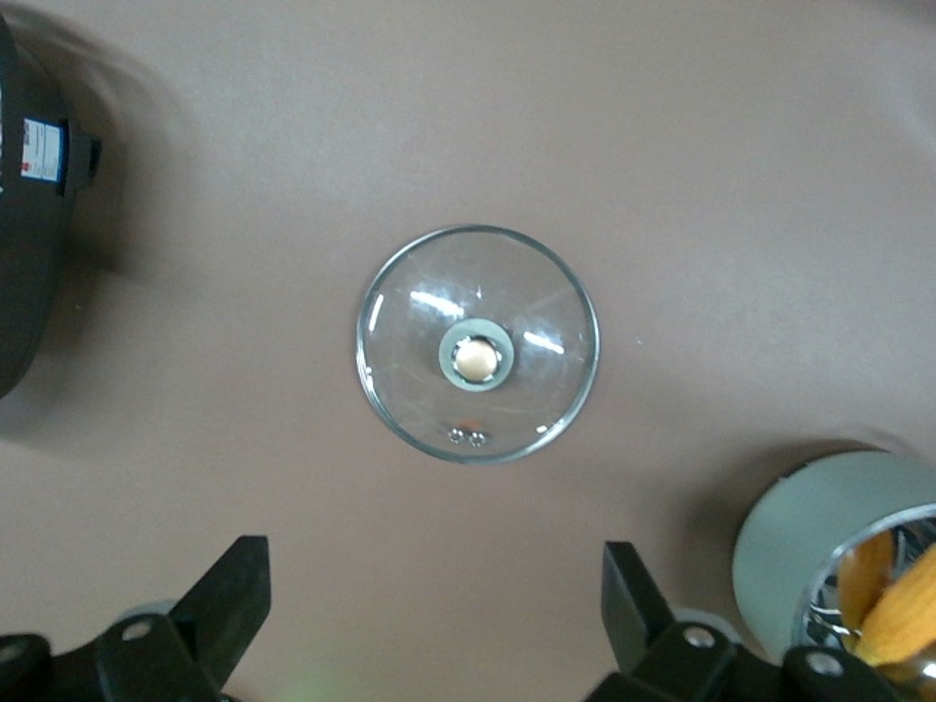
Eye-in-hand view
- What forward advance puts the fingertips level with the lid at pixel (423, 394)?
- Approx. 0.415 m
- left or right to line up w/ the lid at pixel (423, 394)?
- Left
